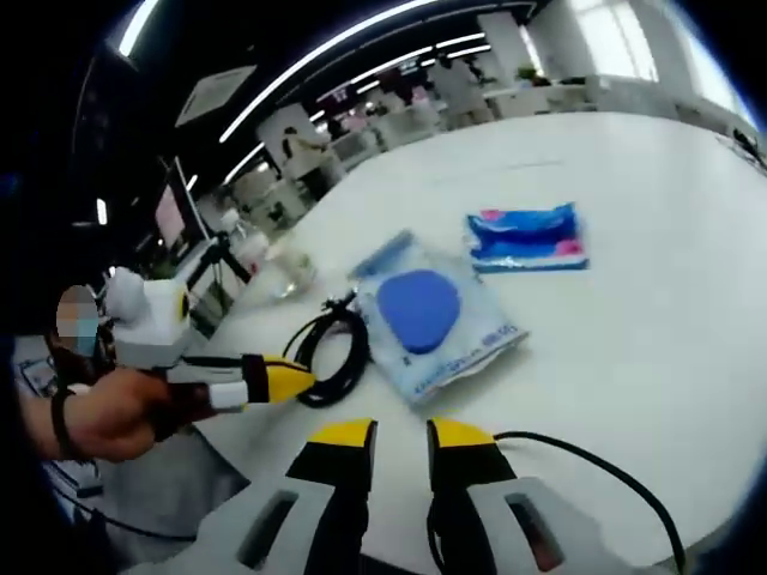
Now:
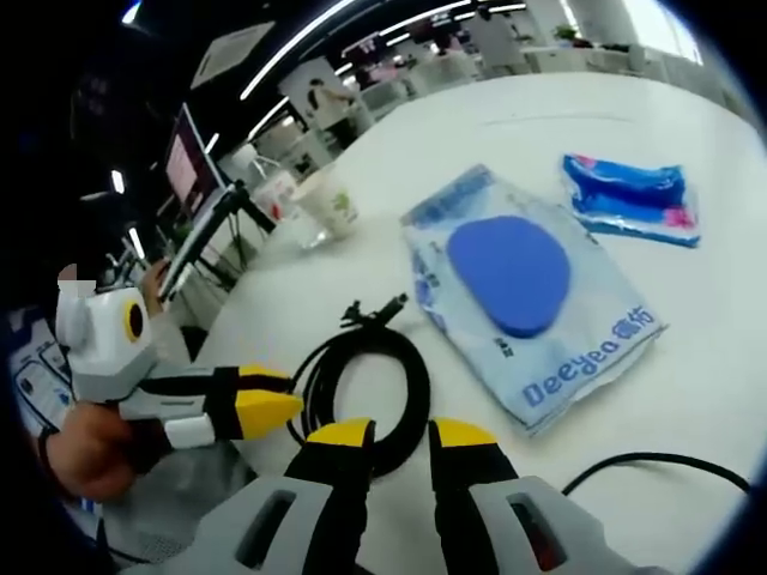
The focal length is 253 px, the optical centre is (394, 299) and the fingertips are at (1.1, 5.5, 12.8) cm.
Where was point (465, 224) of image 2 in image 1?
[391, 278]
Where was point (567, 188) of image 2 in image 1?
[468, 242]
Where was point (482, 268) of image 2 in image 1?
[397, 309]
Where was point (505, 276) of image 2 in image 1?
[411, 313]
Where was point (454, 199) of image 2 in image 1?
[385, 259]
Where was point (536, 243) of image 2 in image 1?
[436, 288]
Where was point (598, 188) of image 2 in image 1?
[498, 237]
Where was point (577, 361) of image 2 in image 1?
[451, 363]
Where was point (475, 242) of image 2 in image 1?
[396, 290]
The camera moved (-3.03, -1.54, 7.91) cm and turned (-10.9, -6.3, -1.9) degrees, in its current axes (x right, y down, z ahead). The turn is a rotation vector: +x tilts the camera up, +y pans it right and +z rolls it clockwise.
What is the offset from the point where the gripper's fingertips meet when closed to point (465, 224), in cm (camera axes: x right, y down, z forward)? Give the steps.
In image 1: (391, 278)
Lens distortion: too large to triangulate
Depth by eye ~ 20.1 cm
Right of the camera ~ 6.0 cm
Down from the camera ~ -6.3 cm
Offset = (right, down, depth) - fingertips = (6.0, -6.3, 20.1) - (1.1, 5.5, 12.8) = (4.9, -11.8, 7.3) cm
Would the fingertips close on that exact spot? no
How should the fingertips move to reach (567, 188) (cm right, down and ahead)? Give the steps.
In image 1: (468, 242)
Lens distortion: too large to triangulate
Depth by eye ~ 15.8 cm
Right of the camera ~ 14.2 cm
Down from the camera ~ -9.1 cm
Offset = (right, down, depth) - fingertips = (14.2, -9.1, 15.8) - (1.1, 5.5, 12.8) = (13.1, -14.6, 3.0) cm
Would the fingertips close on that exact spot? no
